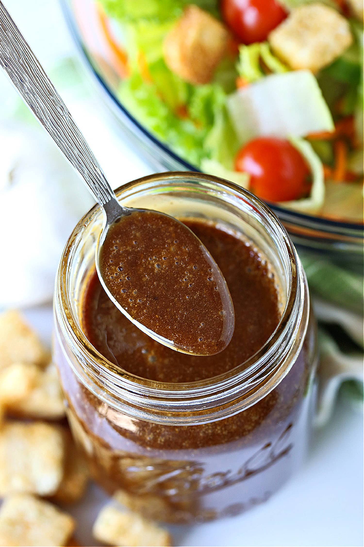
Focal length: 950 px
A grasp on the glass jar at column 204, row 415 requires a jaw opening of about 7.1 cm.
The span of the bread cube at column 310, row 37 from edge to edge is 2.6 cm.
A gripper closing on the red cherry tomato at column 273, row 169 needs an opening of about 2.4 cm.
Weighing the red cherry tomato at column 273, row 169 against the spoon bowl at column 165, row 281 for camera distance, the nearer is the spoon bowl.
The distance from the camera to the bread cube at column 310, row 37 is 36.7 cm.
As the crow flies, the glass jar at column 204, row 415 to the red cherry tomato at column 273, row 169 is 13.8 cm.
